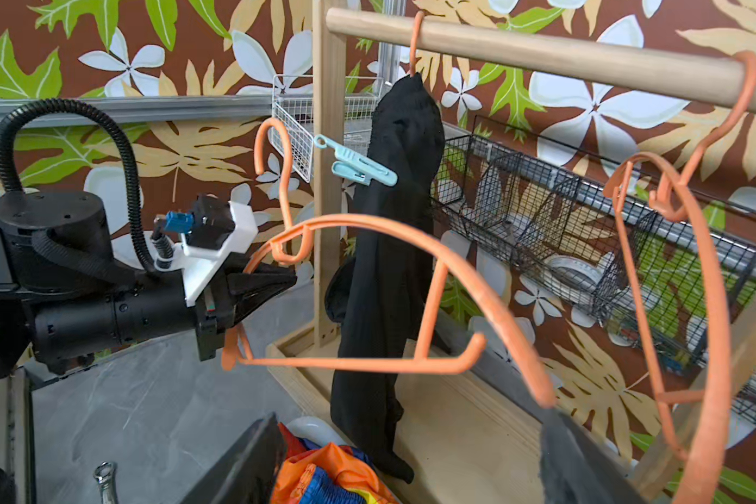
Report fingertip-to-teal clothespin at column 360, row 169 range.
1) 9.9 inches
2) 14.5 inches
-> 1
